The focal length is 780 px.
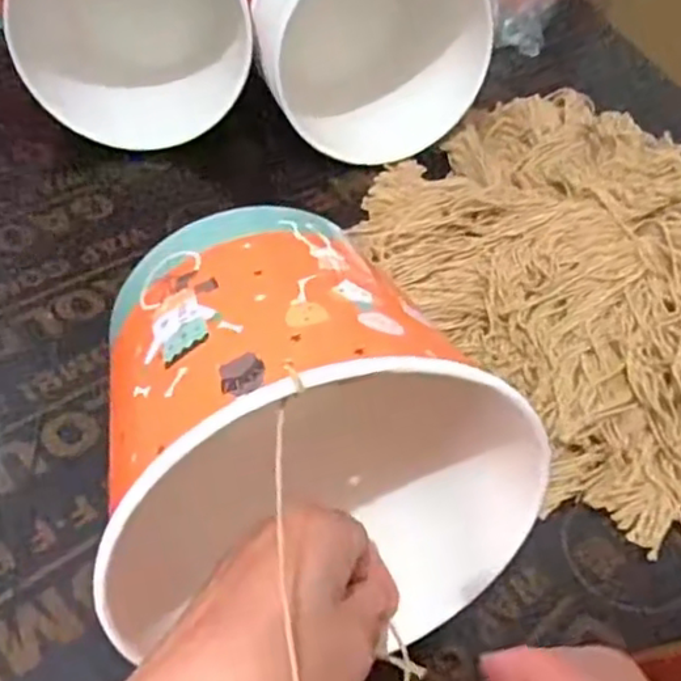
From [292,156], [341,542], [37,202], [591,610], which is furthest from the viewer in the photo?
[292,156]

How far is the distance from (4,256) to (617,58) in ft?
2.000

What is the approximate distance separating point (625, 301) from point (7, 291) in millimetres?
367

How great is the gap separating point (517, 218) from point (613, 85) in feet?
1.191

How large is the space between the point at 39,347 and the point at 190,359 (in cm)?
22.0

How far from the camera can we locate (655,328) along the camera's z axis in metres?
0.435

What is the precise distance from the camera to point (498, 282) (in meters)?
0.479

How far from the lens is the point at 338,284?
0.283 meters

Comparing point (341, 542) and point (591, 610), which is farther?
point (591, 610)

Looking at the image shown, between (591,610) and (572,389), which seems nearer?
(591,610)

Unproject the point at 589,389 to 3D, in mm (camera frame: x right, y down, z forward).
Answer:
(134, 26, 422)

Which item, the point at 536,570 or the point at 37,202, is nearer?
the point at 536,570

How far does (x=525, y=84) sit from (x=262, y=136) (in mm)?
343

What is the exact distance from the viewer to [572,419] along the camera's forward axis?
413 mm

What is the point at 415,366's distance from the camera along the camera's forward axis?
233 mm

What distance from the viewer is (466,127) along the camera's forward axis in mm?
618

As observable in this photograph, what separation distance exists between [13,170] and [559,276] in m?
0.385

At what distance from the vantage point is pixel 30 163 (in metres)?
0.564

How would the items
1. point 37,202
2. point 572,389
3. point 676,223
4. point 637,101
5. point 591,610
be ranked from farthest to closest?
1. point 637,101
2. point 37,202
3. point 676,223
4. point 572,389
5. point 591,610

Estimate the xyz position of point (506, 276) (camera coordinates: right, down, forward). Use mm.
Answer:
(102, -39, 479)

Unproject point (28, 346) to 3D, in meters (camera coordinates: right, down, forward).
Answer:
(-0.178, 0.003, 0.446)

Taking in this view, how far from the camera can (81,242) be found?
0.510 m

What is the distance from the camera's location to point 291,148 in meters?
0.604
